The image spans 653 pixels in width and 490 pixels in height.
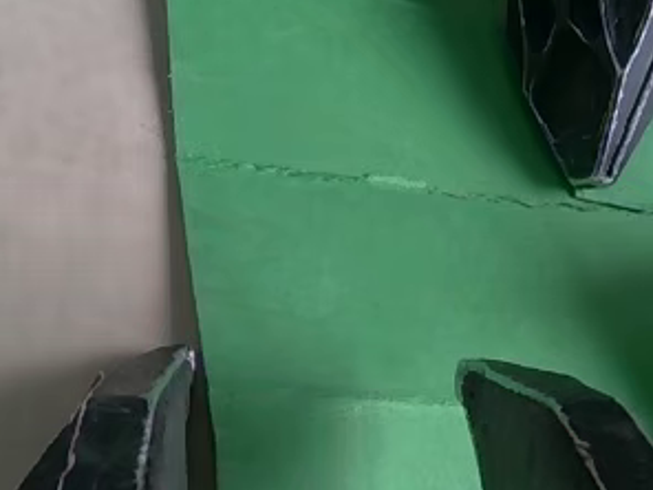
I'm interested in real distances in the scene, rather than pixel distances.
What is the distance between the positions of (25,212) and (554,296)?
0.085m

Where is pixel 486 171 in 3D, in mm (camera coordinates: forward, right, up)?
(149, 27, 12)

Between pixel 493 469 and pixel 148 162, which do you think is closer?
pixel 493 469

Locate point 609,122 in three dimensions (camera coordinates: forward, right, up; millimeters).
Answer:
(148, 47, 20)

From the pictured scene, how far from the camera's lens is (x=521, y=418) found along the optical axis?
0.085 meters

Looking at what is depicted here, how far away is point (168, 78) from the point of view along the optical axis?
129 millimetres

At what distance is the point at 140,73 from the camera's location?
12.7cm

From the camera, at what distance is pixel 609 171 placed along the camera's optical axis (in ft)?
0.496

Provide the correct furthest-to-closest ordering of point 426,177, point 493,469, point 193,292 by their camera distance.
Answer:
point 426,177 > point 193,292 > point 493,469

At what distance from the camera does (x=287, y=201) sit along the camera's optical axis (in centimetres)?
12.8

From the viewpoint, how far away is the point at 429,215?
0.139 meters

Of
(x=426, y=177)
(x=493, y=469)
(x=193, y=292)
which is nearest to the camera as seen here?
(x=493, y=469)

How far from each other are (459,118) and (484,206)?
1.7cm

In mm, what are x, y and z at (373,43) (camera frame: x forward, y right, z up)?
(151, 8, 35)

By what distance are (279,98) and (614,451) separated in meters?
0.081

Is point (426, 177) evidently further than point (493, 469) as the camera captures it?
Yes

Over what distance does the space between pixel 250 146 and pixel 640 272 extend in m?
0.073

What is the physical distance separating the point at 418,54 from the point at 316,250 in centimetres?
4.8

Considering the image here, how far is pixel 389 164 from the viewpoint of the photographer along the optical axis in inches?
5.51

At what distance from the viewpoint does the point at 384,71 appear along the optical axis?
0.489 ft

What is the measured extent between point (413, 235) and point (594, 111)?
0.132ft

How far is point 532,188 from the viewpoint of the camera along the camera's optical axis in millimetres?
152

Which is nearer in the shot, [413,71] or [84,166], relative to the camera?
[84,166]
